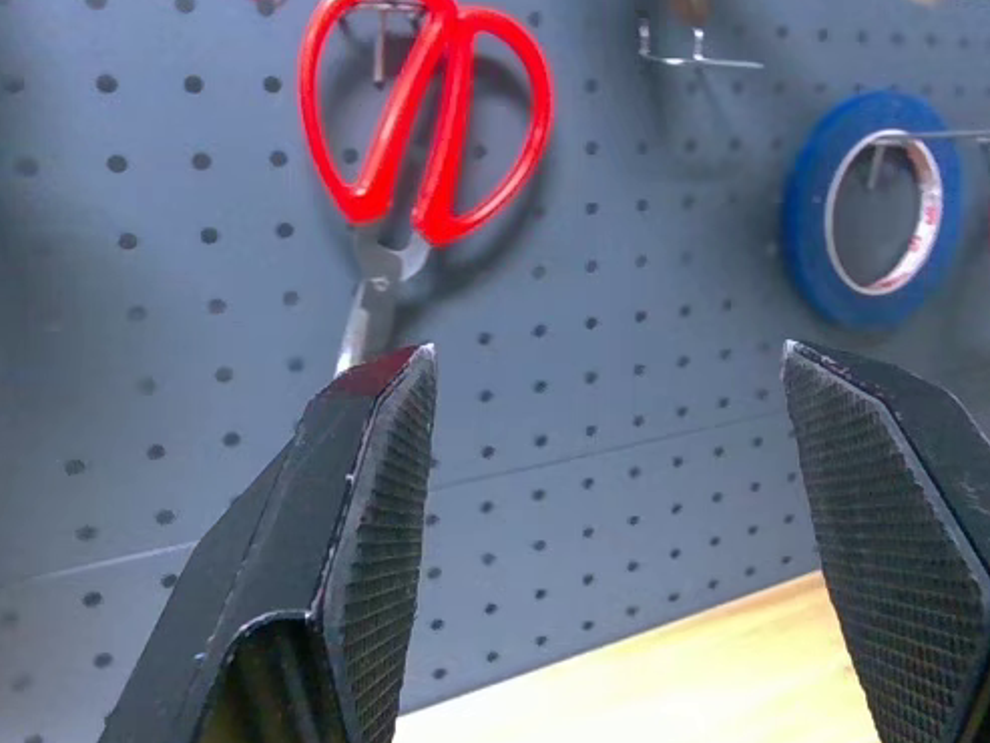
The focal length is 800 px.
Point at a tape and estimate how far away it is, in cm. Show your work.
Position in the image: (880, 117)
Endpoints: (856, 326), (890, 91)
Span in the image = sqrt((890 - 856)**2 + (326 - 91)**2) = 237 px
True span ~ 11.3 cm
Distance from the camera = focal length * true span / span in the image = 800 * 11.3 / 237 = 38.1 cm
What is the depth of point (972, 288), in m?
0.434
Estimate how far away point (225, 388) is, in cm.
27.9
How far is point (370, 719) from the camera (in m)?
0.070
